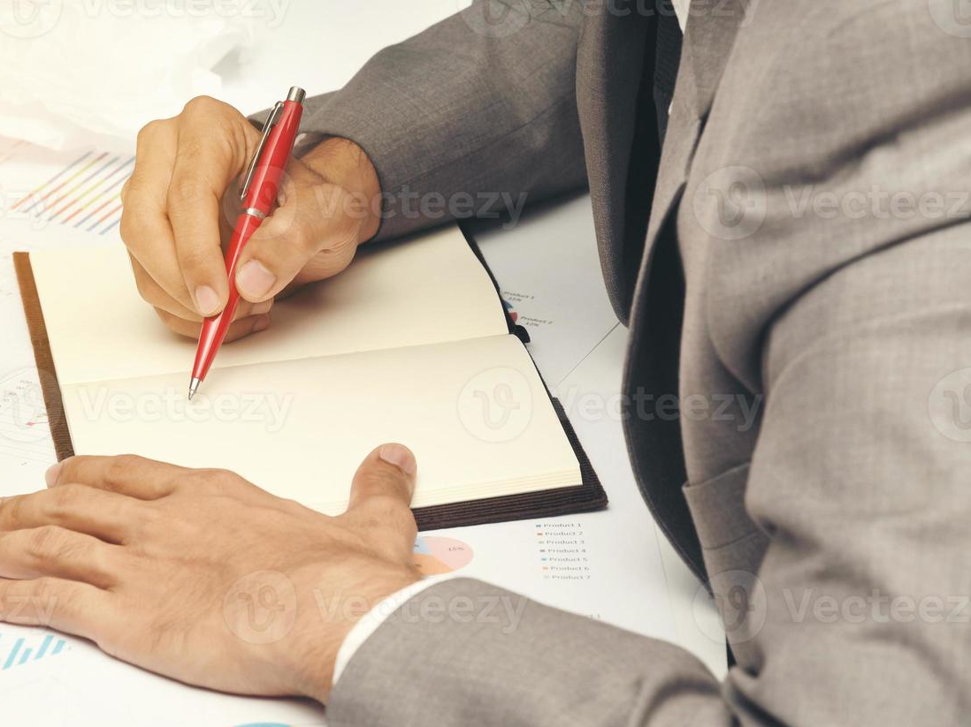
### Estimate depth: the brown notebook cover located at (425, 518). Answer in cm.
66.2 centimeters

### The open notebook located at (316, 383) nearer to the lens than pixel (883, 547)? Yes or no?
no

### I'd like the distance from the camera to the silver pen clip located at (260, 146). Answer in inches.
30.2 inches

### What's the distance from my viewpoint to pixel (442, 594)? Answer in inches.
22.8 inches

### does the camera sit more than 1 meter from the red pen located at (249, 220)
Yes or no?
no

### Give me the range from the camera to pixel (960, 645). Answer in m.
0.489 meters

